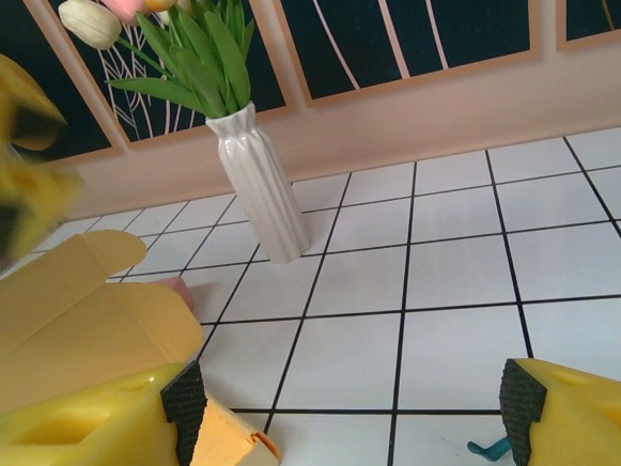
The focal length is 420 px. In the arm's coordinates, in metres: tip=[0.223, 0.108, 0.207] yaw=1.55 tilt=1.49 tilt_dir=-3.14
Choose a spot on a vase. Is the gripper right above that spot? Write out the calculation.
Vase: pixel (250, 161)
Going straight down, the gripper lands: below the picture
Error right in the picture: about -0.118 m
Error up in the picture: about 0.342 m
Picture right, in the arm's axes = (cos(yaw), sin(yaw)) = (cos(1.55), sin(1.55)) = (0.021, 1.000)
Picture up, in the arm's axes = (-sin(yaw), cos(yaw)) = (-1.000, 0.021)
Move = error right * picture right + error up * picture up = -0.118 * (0.021, 1.000) + 0.342 * (-1.000, 0.021) = (-0.344, -0.111) m
Target = tip + move = (0.223, 0.108) + (-0.344, -0.111) = (-0.121, -0.003) m
Length of the move = sqrt((-0.344)^2 + (-0.111)^2) = 0.361 m
Lined up (within 0.02 m)? 0.361 >= 0.02, so no
